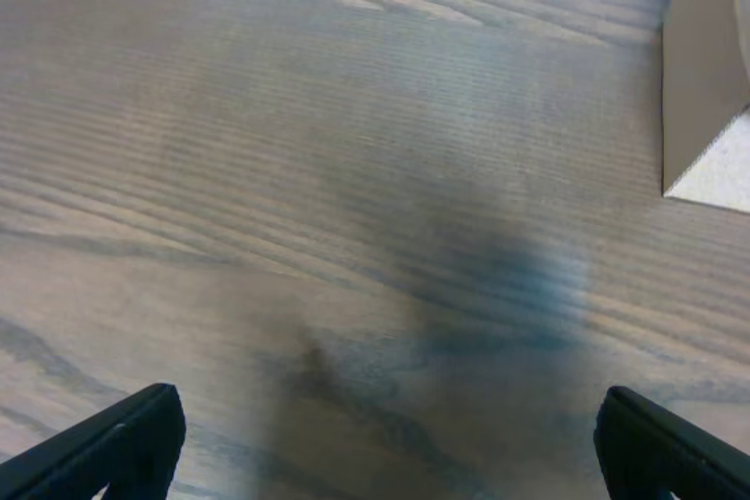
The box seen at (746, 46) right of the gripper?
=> yes
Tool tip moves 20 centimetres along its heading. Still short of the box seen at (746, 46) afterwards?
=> no
